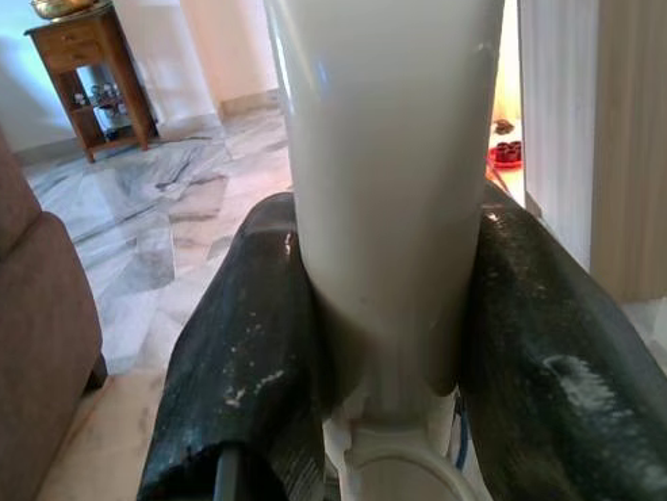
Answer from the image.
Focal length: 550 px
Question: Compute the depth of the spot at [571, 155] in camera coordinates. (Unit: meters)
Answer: 1.183 meters.

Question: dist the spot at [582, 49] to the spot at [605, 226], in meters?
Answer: 0.349 meters.

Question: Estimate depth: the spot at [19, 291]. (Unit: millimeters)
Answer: 972 millimeters.

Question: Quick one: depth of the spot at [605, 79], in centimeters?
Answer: 95.1 centimeters.

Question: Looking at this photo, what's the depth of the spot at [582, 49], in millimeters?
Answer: 1025 millimeters.

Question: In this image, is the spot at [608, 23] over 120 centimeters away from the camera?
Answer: No.

